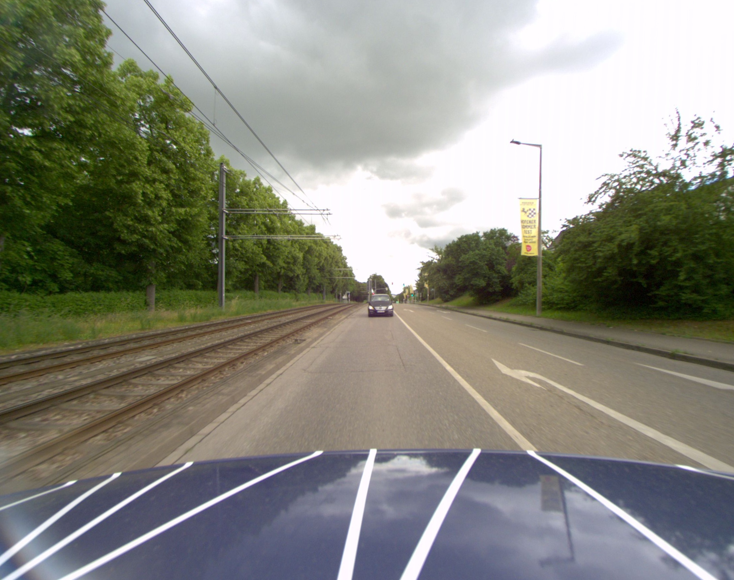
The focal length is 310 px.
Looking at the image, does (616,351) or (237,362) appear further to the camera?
(616,351)

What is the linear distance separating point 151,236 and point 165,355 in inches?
410

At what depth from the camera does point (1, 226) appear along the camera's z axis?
433 inches

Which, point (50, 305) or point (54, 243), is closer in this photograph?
point (50, 305)

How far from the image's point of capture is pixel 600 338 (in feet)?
35.4

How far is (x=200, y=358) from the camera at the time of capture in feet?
28.2

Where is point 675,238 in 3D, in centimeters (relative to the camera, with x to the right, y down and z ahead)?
(1065, -177, 1034)

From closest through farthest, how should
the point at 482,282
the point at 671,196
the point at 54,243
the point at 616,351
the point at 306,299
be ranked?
the point at 616,351 < the point at 671,196 < the point at 54,243 < the point at 482,282 < the point at 306,299

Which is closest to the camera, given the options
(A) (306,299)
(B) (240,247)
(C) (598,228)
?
(C) (598,228)

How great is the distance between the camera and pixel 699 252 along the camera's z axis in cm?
955

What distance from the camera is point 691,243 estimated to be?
10.1m

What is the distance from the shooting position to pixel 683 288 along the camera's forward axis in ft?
33.6

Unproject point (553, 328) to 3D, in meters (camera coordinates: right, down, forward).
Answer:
(8.53, 1.77, 13.70)

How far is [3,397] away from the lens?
5.53 m

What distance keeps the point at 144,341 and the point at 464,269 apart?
2859cm

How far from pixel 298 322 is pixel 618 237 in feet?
52.4

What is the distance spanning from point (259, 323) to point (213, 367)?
1065 centimetres

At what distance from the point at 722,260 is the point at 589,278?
153 inches

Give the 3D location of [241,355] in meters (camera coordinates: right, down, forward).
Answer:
(-3.84, 2.03, 9.50)

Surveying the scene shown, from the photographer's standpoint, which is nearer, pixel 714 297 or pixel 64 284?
pixel 714 297

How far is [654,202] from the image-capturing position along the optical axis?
33.0 feet

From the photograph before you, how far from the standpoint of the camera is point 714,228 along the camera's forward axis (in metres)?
9.53

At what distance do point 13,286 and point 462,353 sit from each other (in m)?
18.2
